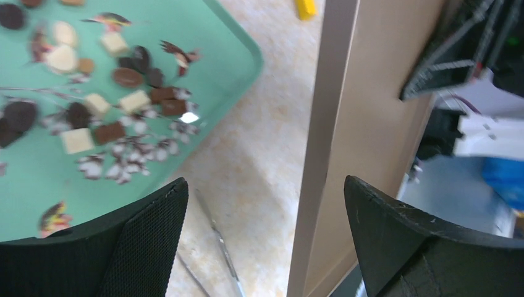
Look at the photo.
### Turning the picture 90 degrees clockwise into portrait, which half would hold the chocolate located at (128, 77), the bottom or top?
top

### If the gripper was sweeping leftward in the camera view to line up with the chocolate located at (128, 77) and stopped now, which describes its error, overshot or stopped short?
stopped short

